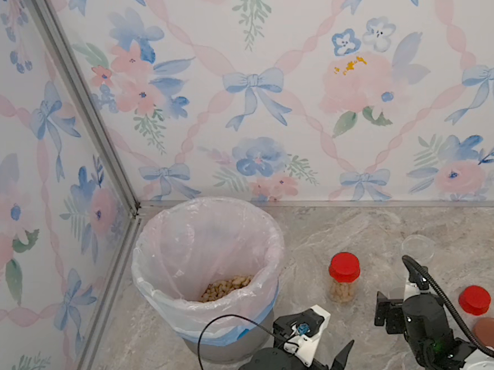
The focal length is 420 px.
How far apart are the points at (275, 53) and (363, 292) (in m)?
0.598
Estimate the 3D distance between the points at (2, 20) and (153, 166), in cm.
47.0
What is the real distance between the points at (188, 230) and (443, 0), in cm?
70.2
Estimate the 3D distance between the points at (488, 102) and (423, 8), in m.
0.294
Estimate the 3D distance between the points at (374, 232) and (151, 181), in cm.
65.8
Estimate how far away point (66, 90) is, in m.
0.941
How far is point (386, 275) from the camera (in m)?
1.085
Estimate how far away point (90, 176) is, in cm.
105.9
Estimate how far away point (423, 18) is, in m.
0.873
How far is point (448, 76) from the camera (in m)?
0.967
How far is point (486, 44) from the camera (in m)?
0.918
